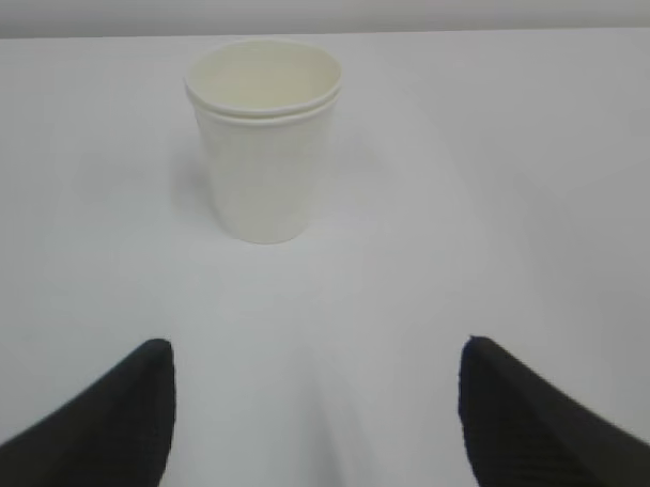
Are my finger tips less than 2in off from the paper cup at (266, 140)?
A: Yes
B: No
B

